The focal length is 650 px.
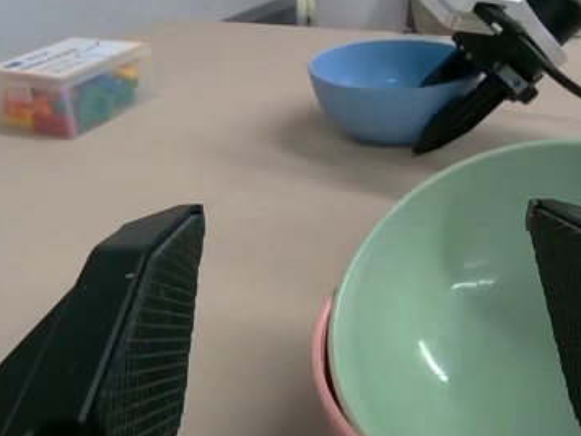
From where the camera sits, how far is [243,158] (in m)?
0.494

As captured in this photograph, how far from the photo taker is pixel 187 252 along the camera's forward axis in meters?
0.094

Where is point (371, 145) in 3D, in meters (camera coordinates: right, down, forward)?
(0.063, -0.056, 0.492)

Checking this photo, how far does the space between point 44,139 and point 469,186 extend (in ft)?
1.425

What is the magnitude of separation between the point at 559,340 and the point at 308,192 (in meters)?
0.347

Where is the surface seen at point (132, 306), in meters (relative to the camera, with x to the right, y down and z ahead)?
(-0.017, 0.009, 0.070)

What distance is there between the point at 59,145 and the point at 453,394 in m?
0.426

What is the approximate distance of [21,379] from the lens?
0.208ft

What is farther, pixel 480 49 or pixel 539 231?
pixel 480 49

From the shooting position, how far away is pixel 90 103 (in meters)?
0.574

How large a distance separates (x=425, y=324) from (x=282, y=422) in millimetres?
73

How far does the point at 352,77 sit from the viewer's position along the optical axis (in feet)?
1.775

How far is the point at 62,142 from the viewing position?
1.830ft

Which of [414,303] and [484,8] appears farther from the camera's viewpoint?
[484,8]

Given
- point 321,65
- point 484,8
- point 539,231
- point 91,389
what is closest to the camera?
point 91,389

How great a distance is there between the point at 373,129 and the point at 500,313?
0.244m

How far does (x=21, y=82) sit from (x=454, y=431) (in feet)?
1.592

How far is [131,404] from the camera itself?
67mm

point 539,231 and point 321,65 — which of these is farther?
point 321,65

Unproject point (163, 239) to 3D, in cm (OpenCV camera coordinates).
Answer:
(-1.6, 0.3, 8.4)

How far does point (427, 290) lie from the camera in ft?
0.818

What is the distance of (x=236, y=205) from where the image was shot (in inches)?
16.96

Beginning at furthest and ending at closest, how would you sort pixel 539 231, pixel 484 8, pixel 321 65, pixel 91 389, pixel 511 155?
pixel 321 65 → pixel 484 8 → pixel 511 155 → pixel 539 231 → pixel 91 389
